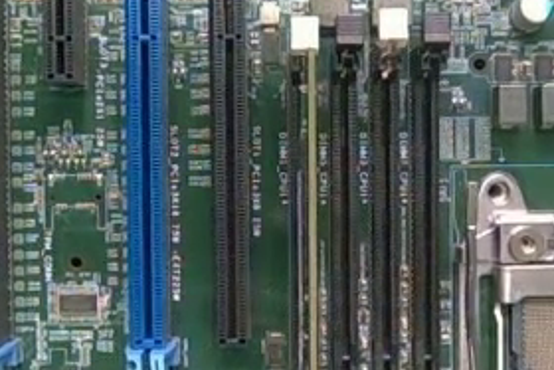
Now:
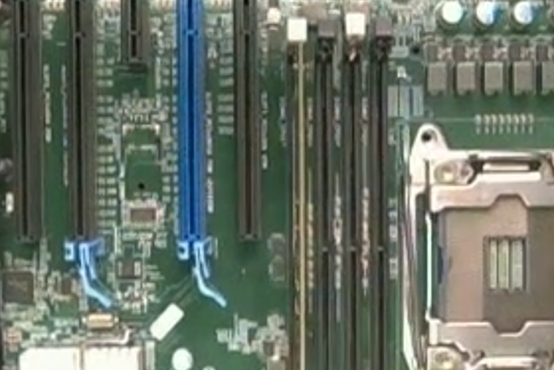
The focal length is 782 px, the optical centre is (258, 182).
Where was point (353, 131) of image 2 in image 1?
[387, 183]
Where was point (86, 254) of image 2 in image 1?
out of view
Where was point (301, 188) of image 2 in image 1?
[311, 267]
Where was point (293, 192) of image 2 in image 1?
[299, 273]
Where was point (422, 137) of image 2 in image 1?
[488, 191]
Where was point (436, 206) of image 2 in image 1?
[510, 295]
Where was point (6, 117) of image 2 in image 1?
out of view
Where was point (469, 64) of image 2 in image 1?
out of view
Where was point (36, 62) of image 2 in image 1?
out of view
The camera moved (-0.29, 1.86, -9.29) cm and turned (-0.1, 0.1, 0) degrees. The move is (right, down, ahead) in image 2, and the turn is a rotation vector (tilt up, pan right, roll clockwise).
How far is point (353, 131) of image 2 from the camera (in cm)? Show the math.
Same point in image 1: (387, 183)
Lens distortion: small
With the camera's turn undone = (387, 183) rotated by (0.1, -0.1, 0) degrees = (386, 182)
Shift in y = 182 − 131 = 51 px
Pixels from centre = 182 − 182 = 0 px
Depth = (focal length × move down − pixels from centre × move ahead) / shift = (782 × 1.86 − 0 × (-9.29)) / 51 = (1454.52 − 0) / 51 = 1454.52 / 51 = 28.5 cm
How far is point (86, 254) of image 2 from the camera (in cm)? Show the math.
Same point in image 1: out of view, so can't triangulate
Estimated depth ≈ 27.8 cm
